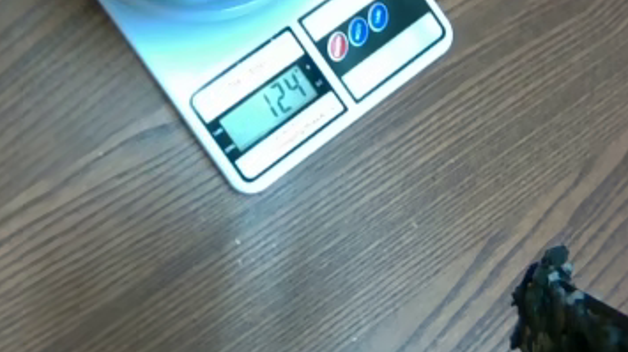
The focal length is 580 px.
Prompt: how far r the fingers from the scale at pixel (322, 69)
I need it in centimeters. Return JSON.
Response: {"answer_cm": 22.3}

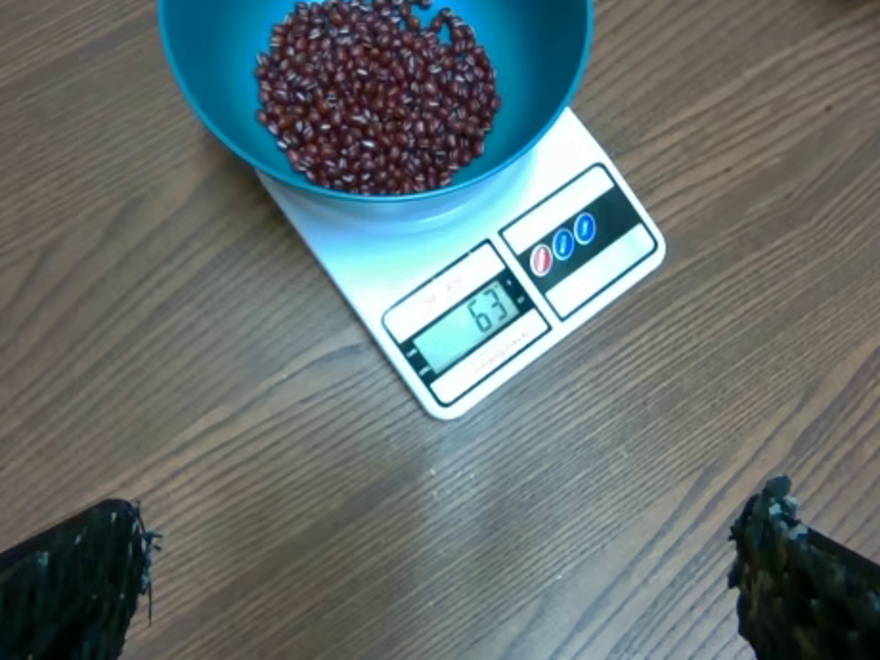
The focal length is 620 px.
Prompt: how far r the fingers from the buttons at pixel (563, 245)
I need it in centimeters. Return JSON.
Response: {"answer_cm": 23.7}

